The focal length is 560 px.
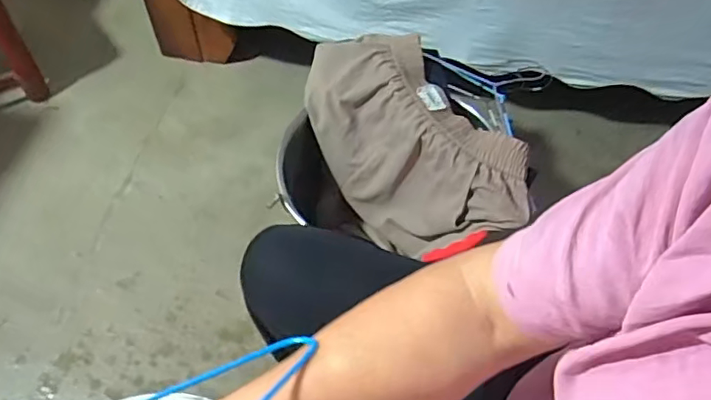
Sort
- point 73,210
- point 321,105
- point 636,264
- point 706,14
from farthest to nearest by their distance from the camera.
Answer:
1. point 73,210
2. point 706,14
3. point 321,105
4. point 636,264

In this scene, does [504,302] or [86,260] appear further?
[86,260]

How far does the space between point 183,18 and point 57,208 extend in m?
0.473

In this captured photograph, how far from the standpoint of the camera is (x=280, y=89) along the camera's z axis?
1338 millimetres

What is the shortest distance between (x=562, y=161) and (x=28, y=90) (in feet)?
3.815

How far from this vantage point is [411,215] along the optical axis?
0.832 metres

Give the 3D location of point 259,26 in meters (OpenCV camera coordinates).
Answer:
(-0.196, -0.353, 1.160)

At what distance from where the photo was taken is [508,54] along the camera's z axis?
3.548 feet

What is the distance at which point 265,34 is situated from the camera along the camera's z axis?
48.91 inches

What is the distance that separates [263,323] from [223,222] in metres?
0.515

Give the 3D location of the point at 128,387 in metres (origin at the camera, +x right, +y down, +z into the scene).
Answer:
(-0.354, 0.293, 0.894)

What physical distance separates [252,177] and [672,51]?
0.796m

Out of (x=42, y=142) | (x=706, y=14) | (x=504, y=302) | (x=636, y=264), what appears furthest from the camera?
(x=42, y=142)

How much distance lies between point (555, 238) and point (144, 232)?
0.923 meters

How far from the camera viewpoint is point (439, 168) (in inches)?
31.14

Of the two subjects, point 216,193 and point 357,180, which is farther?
point 216,193

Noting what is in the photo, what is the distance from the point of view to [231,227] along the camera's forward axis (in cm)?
103.4

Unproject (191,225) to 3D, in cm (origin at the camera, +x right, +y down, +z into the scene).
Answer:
(-30.9, 4.9, 107.5)

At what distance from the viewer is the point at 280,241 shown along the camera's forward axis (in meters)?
0.559

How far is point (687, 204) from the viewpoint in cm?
23.0

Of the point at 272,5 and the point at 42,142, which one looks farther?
the point at 42,142

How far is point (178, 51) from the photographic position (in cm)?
133.0

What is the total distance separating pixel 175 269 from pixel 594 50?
859mm
